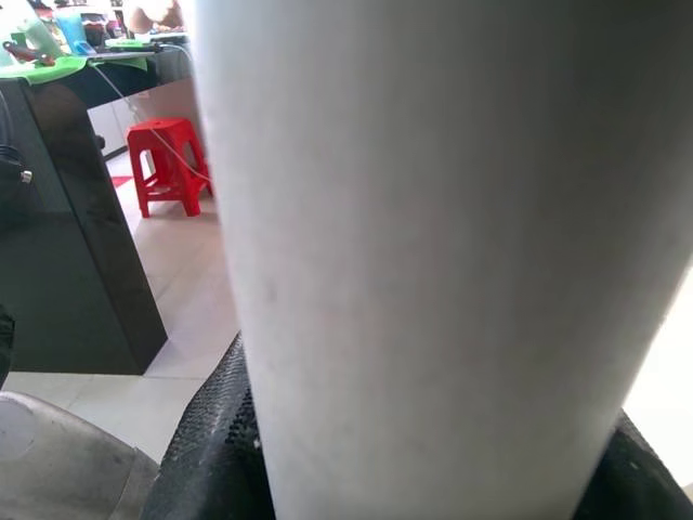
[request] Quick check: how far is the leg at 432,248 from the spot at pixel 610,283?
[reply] Roughly 2.0 cm.
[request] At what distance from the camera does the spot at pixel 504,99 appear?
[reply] Roughly 4.0 cm.
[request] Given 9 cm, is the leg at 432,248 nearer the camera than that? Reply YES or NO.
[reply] YES.
